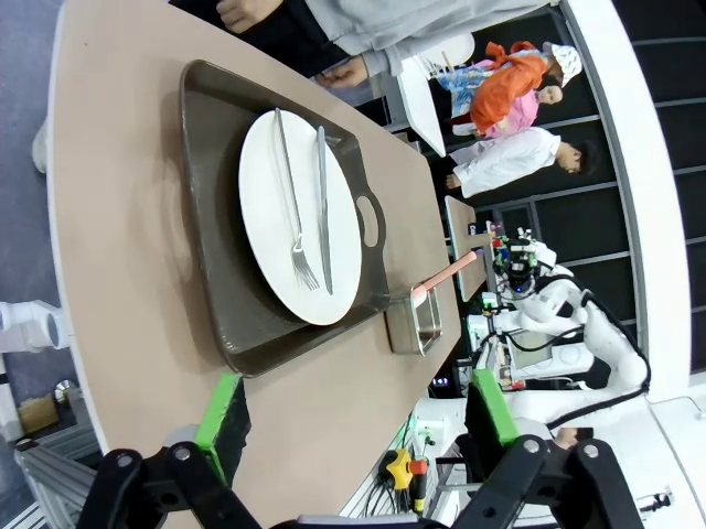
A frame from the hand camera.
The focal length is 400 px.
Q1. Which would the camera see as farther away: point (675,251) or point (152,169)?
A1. point (675,251)

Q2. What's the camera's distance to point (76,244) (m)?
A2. 0.22

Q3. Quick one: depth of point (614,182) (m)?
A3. 3.63

